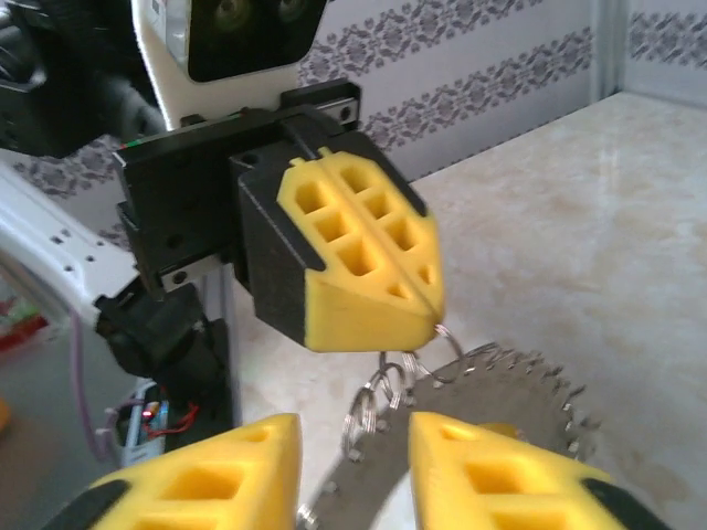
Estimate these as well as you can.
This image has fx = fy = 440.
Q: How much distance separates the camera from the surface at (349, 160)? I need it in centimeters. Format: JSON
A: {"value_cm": 14.1}
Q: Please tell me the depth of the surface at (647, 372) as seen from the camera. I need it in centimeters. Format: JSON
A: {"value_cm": 33.7}
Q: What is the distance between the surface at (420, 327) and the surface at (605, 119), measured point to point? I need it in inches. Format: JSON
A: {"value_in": 27.6}
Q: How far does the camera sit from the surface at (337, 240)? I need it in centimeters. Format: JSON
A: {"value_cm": 12.5}
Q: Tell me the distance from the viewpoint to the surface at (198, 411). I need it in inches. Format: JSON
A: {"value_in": 17.3}
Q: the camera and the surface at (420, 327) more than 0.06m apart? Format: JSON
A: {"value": true}
